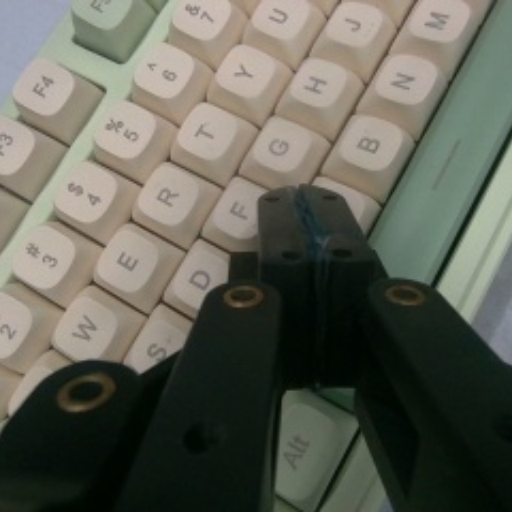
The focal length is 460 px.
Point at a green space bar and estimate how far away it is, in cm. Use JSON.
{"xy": [464, 150], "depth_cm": 10.6}
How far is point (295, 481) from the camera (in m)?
0.095
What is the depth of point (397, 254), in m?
0.103
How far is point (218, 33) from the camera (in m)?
0.122
